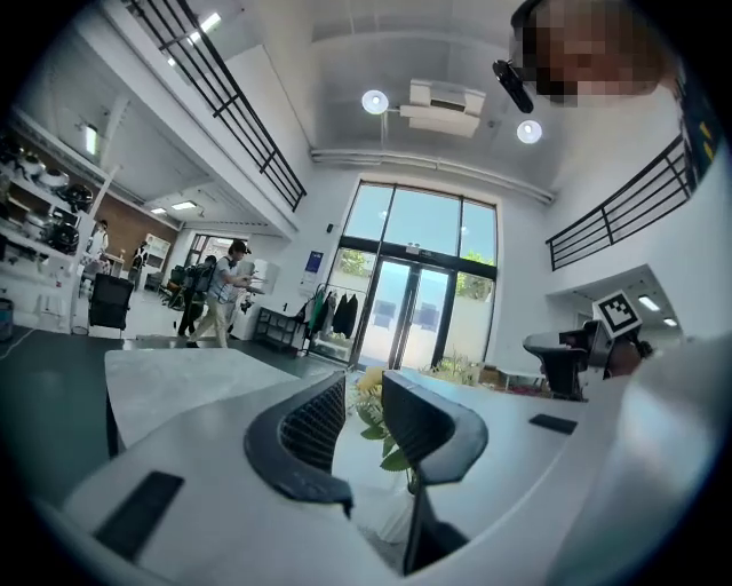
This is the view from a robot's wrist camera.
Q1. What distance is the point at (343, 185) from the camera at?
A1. Approx. 13.3 feet

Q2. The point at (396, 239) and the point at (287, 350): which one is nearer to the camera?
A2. The point at (287, 350)

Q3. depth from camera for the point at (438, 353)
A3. Approx. 10.7 feet

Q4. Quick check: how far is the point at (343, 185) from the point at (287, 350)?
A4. Approx. 13.6 feet

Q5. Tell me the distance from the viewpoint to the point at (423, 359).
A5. Approx. 10.8 feet

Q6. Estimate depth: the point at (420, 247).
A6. Approx. 12.2 feet

